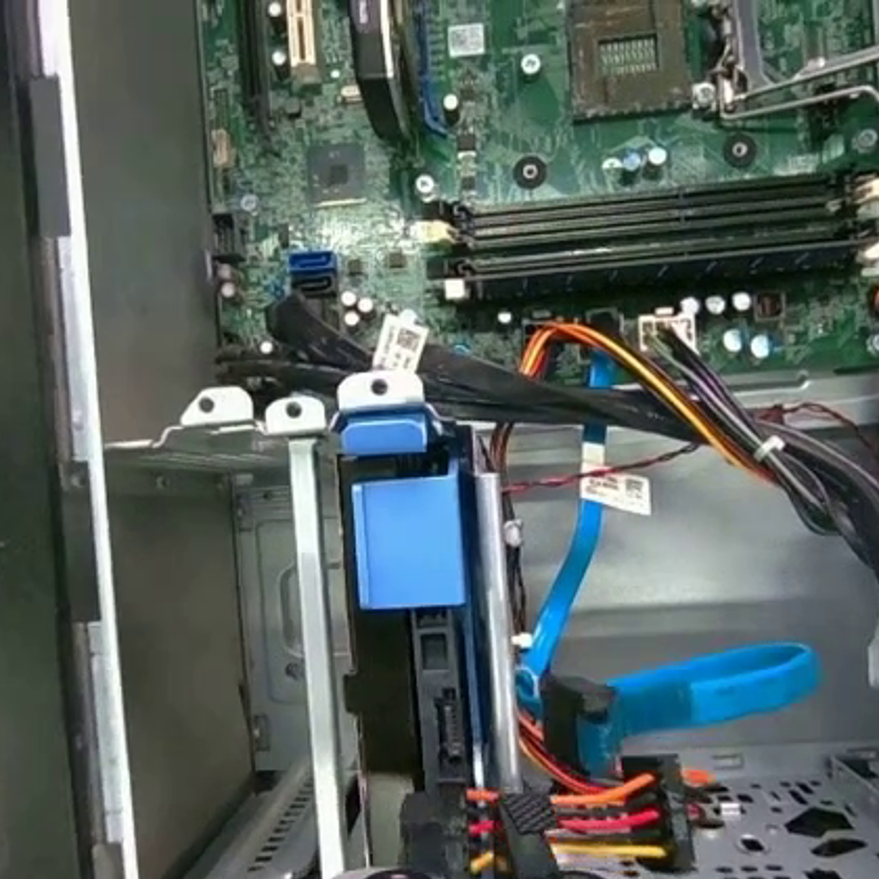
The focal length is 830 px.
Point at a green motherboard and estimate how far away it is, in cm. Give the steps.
Location: (564, 109)
Edges: (212, 186), (854, 186)
Size in pixels = 854 - 212 = 642 px
True size ≈ 23.0 cm
Depth = focal length × true size / size in pixels = 830 × 23.0 / 642 = 29.7 cm
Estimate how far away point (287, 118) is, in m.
0.31
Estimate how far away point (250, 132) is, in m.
0.31
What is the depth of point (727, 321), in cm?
29.8
